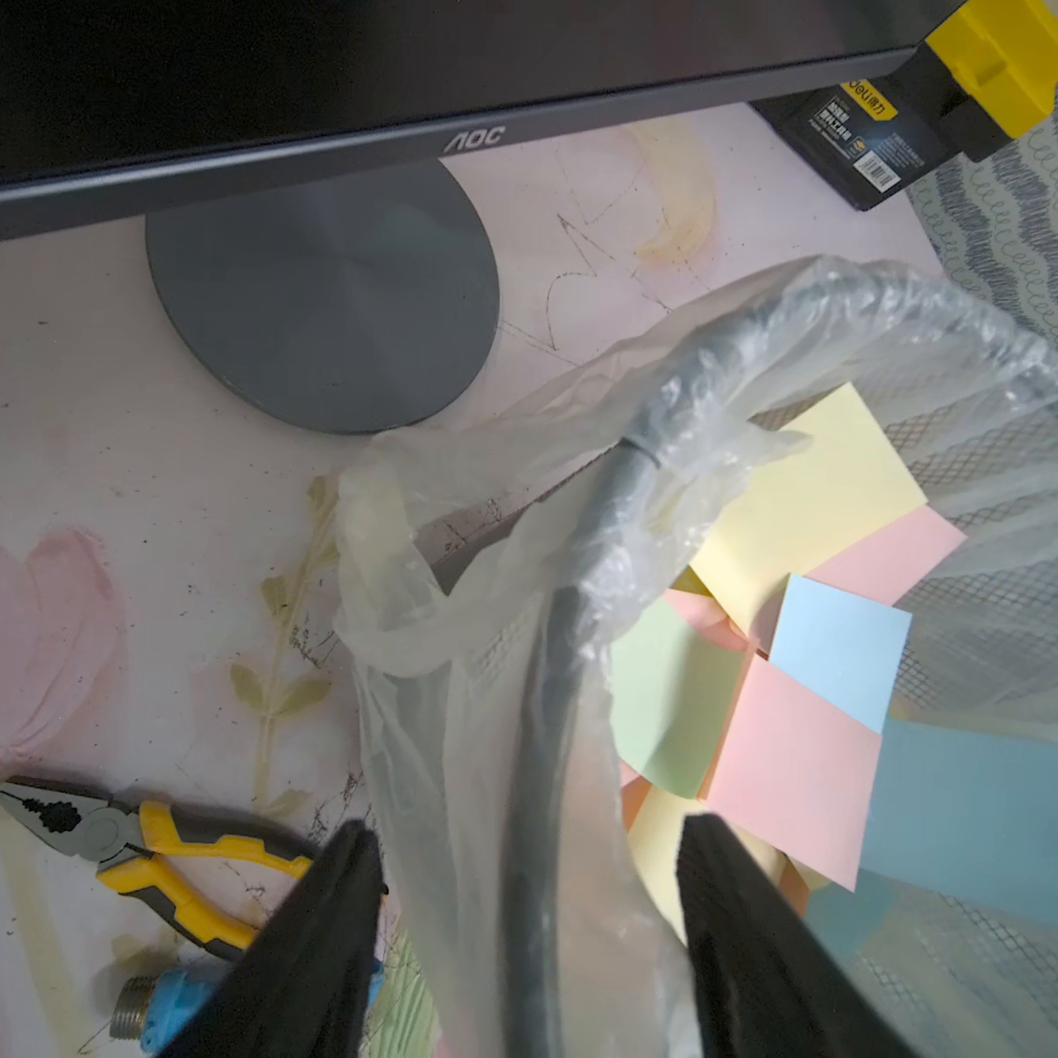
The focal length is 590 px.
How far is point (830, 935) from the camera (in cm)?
20.7
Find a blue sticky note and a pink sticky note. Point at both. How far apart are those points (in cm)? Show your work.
Blue sticky note: pixel (838, 641), depth ≈ 20.4 cm
Pink sticky note: pixel (798, 755), depth ≈ 19.5 cm
Gap in the image plane ≈ 3.8 cm
Depth gap = 20.4 - 19.5 = 0.9 cm
Distance = sqrt(gap in the image plane^2 + depth gap^2) = sqrt(3.8^2 + 0.9^2) = 3.9 cm
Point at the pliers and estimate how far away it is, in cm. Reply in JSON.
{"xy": [86, 824], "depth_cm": 25.5}
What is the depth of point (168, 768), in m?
0.283
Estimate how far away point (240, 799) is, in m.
0.293
